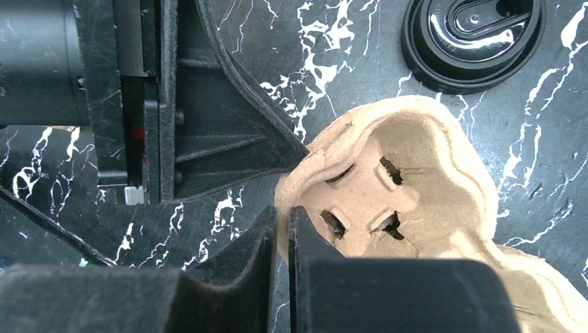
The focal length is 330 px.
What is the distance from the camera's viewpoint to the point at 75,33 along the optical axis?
0.353ft

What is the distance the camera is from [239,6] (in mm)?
281

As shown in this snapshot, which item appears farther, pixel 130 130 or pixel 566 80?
pixel 566 80

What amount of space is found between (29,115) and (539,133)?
290 mm

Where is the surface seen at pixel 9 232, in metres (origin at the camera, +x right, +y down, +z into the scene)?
(-0.301, 0.070, 0.348)

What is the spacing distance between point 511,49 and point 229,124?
0.184m

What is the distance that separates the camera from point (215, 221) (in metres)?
0.288

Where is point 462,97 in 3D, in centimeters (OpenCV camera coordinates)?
(12.4, -5.1, 24.0)

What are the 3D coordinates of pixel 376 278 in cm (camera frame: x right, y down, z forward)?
(0.8, 1.1, 3.2)

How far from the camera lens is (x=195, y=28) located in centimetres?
11.6

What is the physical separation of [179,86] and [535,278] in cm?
18.5

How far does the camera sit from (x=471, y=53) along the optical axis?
0.211 metres

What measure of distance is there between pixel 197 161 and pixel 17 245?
323mm

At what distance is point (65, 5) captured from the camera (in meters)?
0.107

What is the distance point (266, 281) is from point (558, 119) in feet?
0.783

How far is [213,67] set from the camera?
124 millimetres

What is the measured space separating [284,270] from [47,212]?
25.2cm

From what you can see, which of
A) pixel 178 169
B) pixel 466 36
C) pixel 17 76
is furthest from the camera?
pixel 466 36

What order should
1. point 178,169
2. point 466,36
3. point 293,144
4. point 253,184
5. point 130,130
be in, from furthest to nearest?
point 253,184, point 466,36, point 293,144, point 178,169, point 130,130

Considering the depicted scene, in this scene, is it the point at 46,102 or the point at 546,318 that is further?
the point at 546,318

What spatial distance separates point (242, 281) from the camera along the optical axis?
0.210 feet

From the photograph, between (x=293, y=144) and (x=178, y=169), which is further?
(x=293, y=144)

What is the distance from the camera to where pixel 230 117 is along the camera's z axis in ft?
0.484
